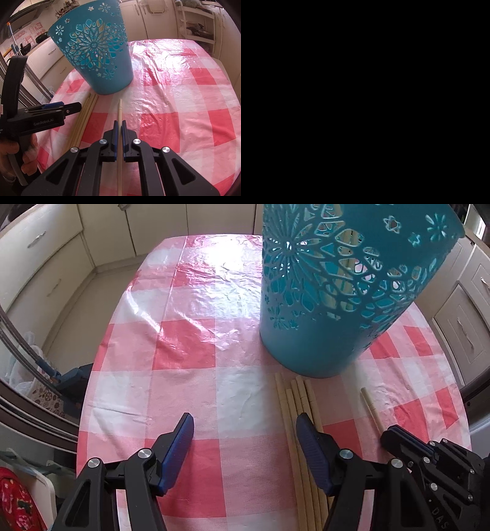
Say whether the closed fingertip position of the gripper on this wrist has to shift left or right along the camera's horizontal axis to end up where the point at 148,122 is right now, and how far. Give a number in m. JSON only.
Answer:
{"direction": "right", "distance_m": 0.037}

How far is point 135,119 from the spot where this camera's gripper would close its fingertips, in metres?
0.022

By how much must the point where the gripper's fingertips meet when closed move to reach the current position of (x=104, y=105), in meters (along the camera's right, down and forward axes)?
(-0.031, -0.028, 0.038)

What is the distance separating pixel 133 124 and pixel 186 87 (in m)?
0.114

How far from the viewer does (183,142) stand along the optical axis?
0.086 meters

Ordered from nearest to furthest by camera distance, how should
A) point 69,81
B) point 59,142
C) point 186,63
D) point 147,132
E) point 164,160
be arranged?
1. point 164,160
2. point 147,132
3. point 59,142
4. point 186,63
5. point 69,81

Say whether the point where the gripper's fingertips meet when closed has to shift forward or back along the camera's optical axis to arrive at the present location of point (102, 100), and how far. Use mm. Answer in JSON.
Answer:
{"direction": "forward", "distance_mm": 47}

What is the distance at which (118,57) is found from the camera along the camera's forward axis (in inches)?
5.14

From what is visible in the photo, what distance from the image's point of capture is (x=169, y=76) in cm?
16.0

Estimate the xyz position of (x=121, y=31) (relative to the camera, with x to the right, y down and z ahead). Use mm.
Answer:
(2, -102, 108)

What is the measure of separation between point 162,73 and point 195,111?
4.05 inches

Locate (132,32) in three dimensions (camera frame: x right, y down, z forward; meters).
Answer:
(0.138, -0.788, 0.841)

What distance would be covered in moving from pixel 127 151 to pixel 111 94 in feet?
0.405

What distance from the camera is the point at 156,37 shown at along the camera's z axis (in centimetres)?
80.7

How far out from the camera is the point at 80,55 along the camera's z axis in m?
0.110

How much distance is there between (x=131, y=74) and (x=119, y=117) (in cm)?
9.2

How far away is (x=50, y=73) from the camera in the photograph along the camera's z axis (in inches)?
35.32

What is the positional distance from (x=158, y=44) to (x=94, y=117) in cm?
30.7

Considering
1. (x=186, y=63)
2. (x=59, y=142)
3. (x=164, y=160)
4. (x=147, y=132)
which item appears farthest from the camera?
(x=186, y=63)

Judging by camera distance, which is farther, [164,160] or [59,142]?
[59,142]

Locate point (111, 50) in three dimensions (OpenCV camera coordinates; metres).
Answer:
(-0.013, -0.071, 0.116)

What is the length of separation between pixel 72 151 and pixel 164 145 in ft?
0.326

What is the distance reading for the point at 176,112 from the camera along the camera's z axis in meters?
0.114

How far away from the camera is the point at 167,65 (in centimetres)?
18.3

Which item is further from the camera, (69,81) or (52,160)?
(69,81)

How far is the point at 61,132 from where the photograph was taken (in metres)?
0.156

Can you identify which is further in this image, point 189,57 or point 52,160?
point 189,57
